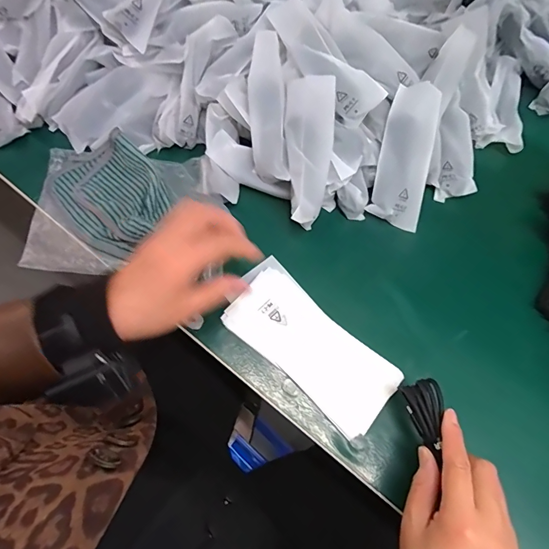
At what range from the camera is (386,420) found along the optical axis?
0.378m

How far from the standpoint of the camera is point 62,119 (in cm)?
45.5

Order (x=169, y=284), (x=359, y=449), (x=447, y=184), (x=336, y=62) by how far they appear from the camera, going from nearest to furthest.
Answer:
(x=169, y=284)
(x=359, y=449)
(x=336, y=62)
(x=447, y=184)

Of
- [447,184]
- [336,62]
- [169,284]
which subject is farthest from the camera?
[447,184]

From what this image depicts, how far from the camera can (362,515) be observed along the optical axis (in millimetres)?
447

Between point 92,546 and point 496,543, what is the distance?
10.27 inches

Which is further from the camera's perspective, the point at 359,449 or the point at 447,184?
the point at 447,184

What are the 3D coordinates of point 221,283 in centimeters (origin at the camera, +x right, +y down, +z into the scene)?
(-4.4, 0.8, 32.5)

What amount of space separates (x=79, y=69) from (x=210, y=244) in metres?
0.321

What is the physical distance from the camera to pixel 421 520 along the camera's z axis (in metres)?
0.296

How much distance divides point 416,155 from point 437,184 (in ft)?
0.163

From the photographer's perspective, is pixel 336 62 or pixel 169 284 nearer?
pixel 169 284

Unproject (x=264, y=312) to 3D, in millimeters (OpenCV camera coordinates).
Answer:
(-10, 39, 400)

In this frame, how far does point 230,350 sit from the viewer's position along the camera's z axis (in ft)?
1.288

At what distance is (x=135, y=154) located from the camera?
0.432 metres

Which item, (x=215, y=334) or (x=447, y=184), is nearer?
(x=215, y=334)

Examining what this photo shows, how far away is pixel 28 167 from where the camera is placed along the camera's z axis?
17.73 inches

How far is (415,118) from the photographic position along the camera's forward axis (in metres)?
0.430

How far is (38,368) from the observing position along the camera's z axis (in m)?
0.301

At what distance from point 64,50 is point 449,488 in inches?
22.85

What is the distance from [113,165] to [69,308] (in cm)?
21.7

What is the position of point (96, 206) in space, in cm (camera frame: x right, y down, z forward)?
(-19.4, -7.4, 42.3)

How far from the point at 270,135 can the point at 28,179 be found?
28.1 centimetres
